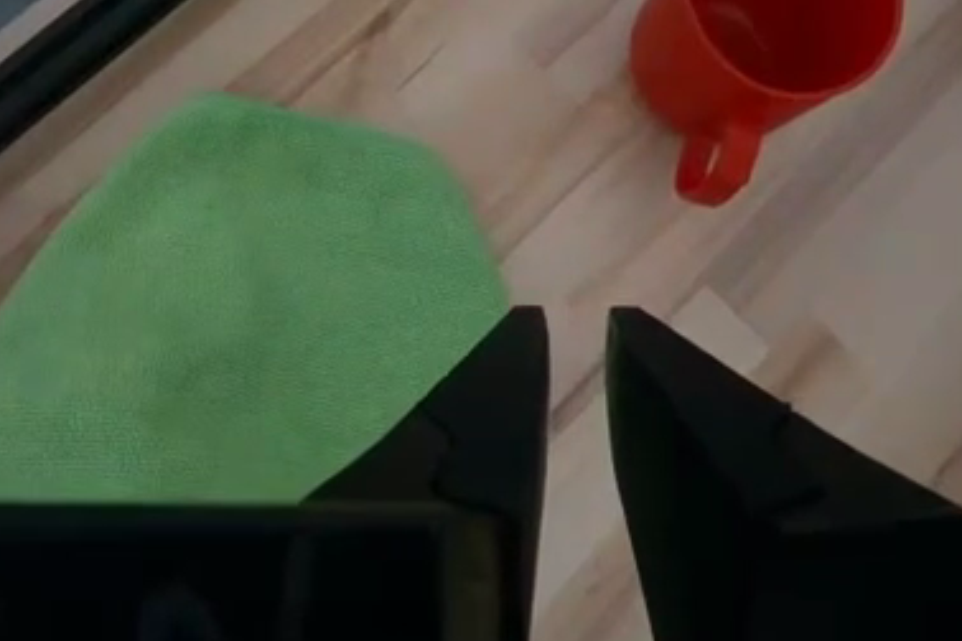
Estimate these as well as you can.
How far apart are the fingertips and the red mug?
30.5 centimeters
